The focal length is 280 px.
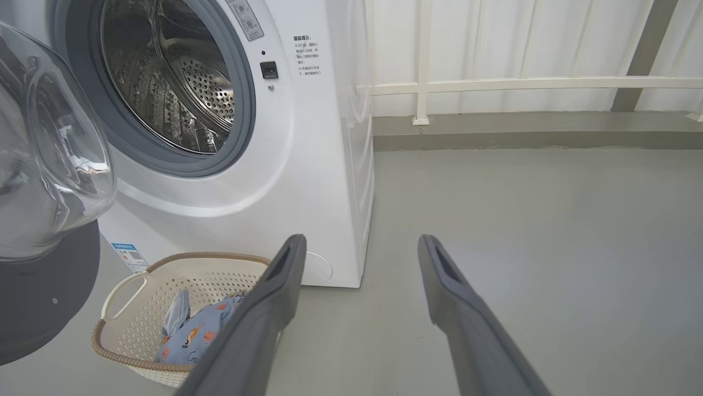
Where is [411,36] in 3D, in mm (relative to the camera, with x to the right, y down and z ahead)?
(219, -591, 1036)

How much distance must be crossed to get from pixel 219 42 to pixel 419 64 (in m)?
0.870

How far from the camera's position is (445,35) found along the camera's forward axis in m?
1.025

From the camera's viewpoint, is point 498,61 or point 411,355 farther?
point 498,61

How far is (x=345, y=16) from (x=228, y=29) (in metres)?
0.156

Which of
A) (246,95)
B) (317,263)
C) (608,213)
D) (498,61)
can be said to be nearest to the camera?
(246,95)

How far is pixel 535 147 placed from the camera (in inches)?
40.97

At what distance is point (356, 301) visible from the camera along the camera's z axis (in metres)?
0.590

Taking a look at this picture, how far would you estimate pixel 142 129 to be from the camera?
0.526 m

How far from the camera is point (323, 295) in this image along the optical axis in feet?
2.003

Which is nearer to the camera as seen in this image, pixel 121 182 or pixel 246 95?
pixel 246 95

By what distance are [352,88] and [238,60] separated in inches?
6.95

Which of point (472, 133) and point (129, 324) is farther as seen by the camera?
point (472, 133)

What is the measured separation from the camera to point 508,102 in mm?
1187

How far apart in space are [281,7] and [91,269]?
1.478ft

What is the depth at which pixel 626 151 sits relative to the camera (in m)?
0.951

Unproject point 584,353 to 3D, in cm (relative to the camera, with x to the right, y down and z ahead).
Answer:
(38.2, 25.5, 45.5)

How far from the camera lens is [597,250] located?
24.61 inches

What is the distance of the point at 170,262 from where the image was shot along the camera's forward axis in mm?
564

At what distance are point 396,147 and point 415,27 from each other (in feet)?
1.426

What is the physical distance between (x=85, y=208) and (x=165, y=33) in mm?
485

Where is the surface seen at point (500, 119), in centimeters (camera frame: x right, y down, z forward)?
(60.0, -31.8, 114.8)

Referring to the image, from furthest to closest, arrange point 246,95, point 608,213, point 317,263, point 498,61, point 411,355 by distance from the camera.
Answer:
1. point 498,61
2. point 608,213
3. point 317,263
4. point 411,355
5. point 246,95
